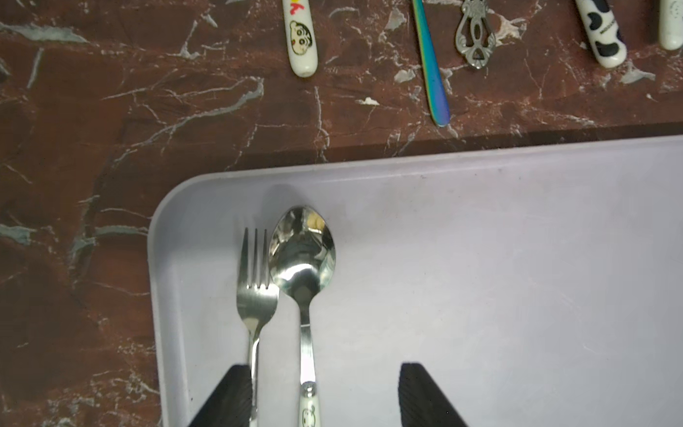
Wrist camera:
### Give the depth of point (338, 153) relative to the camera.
195 millimeters

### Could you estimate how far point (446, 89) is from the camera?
202 millimeters

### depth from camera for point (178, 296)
182 millimeters

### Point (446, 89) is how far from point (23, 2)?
242 millimeters

